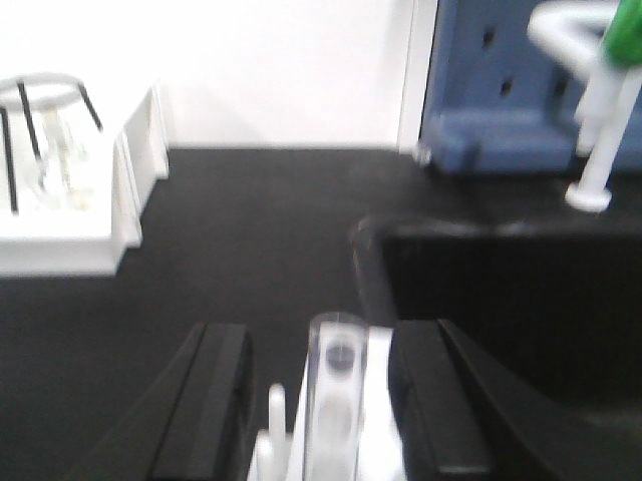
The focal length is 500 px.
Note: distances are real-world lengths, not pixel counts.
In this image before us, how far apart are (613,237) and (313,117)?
1.226 ft

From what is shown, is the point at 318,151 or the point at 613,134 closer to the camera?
the point at 613,134

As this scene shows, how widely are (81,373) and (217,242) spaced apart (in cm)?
17.4

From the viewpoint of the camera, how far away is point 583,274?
1.744 ft

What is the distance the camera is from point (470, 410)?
0.283ft

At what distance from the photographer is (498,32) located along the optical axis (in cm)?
57.4

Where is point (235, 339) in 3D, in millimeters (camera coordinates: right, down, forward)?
(-18, 23, 104)

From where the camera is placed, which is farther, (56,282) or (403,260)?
(403,260)

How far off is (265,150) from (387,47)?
0.202 m

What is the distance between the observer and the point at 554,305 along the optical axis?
21.67 inches

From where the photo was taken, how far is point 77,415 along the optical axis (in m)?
0.322

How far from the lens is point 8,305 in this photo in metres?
0.407

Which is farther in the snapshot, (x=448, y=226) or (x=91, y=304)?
(x=448, y=226)

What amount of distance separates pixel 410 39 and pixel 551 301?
343mm

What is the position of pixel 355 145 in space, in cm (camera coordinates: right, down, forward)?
(4.6, -11.2, 67.4)

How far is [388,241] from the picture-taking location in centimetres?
49.4

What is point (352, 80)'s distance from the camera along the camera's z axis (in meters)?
0.629
